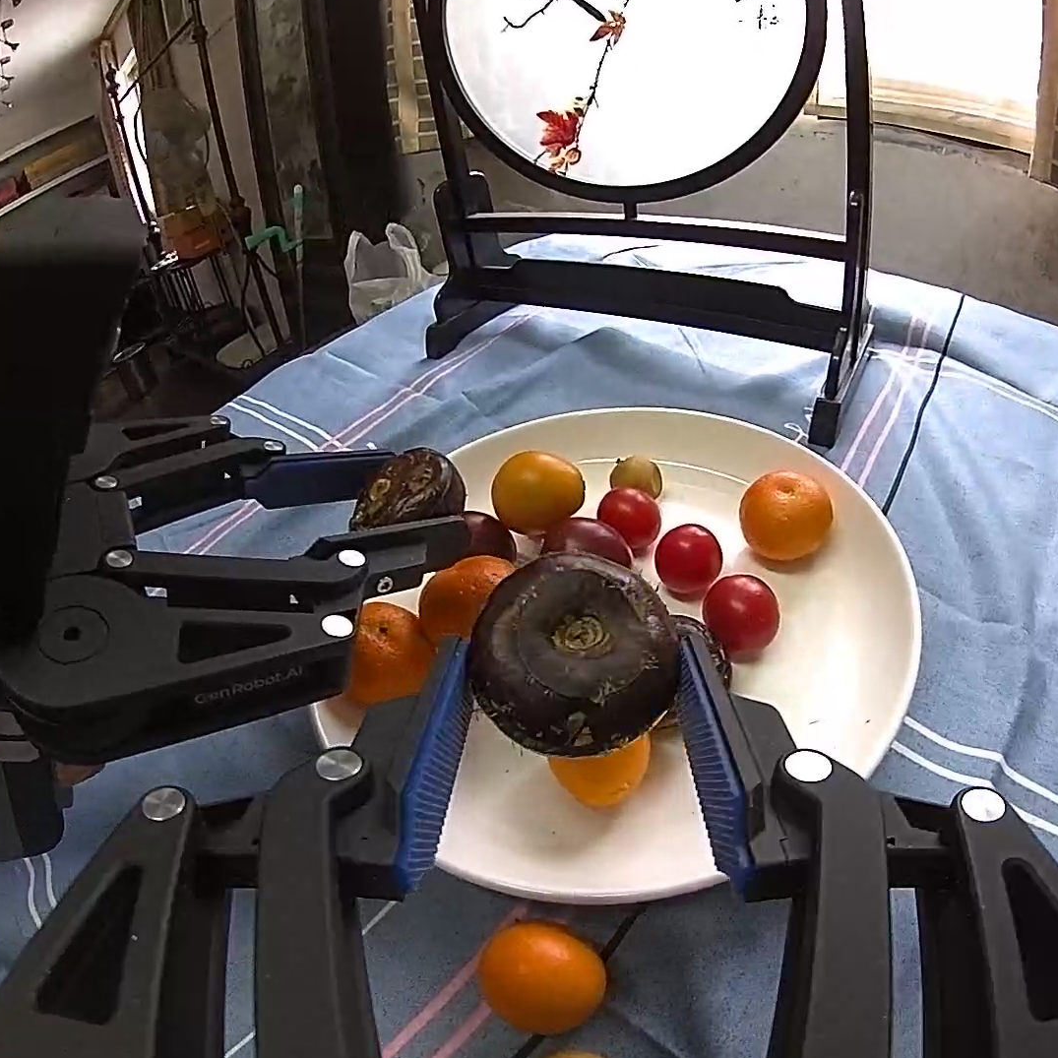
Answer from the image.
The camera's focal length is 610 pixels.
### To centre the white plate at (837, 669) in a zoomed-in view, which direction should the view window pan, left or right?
right

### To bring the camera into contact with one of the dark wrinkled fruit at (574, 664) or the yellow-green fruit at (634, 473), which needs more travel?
the yellow-green fruit

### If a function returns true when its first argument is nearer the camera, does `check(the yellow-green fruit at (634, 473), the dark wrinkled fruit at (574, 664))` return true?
no

